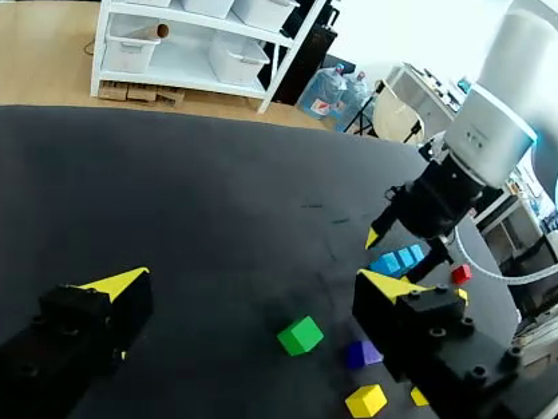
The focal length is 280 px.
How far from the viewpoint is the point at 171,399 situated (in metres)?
0.198

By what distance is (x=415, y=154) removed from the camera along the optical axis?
2.676 ft

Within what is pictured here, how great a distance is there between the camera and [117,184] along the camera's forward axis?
0.289 m

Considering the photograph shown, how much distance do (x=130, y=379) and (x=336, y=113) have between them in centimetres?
218.9

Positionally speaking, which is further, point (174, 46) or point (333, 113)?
point (333, 113)

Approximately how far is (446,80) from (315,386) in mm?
3030

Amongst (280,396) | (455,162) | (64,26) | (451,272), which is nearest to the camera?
(280,396)

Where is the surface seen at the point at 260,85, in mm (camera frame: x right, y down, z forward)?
(-115, -819, 1733)

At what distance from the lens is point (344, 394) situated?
274 millimetres

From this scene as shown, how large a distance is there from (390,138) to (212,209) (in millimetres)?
1550

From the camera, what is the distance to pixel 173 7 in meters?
1.032

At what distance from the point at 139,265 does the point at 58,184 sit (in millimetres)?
136

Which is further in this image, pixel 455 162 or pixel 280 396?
pixel 455 162

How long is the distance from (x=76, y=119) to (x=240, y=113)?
1.517 metres

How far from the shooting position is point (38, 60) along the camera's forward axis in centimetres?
109.8

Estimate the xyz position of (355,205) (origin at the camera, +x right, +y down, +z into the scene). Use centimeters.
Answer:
(13.5, -0.5, 48.7)

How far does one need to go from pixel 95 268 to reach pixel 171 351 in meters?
0.108

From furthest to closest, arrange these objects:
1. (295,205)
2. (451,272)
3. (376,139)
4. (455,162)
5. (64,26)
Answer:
1. (64,26)
2. (376,139)
3. (451,272)
4. (295,205)
5. (455,162)

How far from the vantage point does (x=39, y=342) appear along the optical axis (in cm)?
4.8

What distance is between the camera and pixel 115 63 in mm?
1132

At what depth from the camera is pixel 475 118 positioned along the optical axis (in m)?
0.227

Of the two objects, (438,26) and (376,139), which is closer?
(376,139)

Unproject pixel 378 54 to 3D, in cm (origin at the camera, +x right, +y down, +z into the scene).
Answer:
(106.7, -155.2, 246.3)
